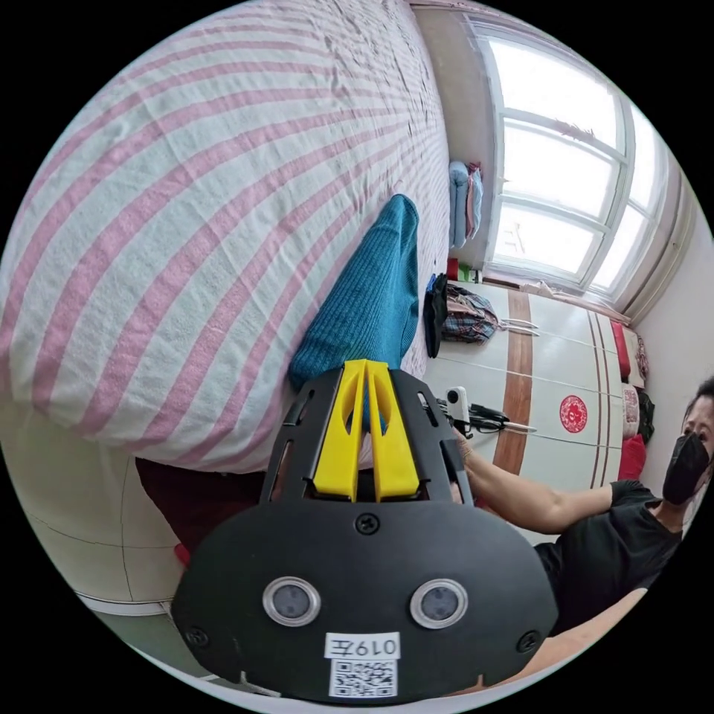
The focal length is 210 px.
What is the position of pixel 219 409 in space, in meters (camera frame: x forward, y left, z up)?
(0.091, 0.072, -0.024)

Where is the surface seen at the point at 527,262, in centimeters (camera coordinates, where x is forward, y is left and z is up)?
(165.2, -176.9, 104.9)

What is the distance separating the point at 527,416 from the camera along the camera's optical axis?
1.10 m

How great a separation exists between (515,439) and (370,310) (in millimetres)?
1440

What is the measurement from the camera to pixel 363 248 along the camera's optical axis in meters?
0.19

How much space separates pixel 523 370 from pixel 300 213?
5.410ft

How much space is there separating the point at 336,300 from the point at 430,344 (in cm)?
66.3

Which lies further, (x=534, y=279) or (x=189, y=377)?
(x=534, y=279)

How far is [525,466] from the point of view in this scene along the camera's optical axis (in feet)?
3.21

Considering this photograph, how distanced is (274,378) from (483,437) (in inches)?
55.24

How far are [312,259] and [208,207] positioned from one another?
0.09m

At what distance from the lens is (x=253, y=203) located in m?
0.08

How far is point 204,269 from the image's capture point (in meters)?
0.07

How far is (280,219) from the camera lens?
10.5 cm

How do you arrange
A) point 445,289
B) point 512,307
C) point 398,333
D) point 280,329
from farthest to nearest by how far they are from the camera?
point 512,307 > point 445,289 > point 398,333 > point 280,329

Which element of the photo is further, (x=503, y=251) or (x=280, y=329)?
(x=503, y=251)

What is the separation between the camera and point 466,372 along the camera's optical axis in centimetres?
136.1

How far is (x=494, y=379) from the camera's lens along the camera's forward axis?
1278 millimetres

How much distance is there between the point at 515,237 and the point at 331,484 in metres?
2.48

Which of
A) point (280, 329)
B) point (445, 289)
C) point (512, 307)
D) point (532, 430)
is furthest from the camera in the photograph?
point (512, 307)

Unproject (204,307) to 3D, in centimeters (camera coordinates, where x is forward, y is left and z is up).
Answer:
(7.5, 6.9, 2.4)

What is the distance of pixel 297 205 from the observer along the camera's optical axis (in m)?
0.11

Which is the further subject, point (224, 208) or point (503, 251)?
point (503, 251)
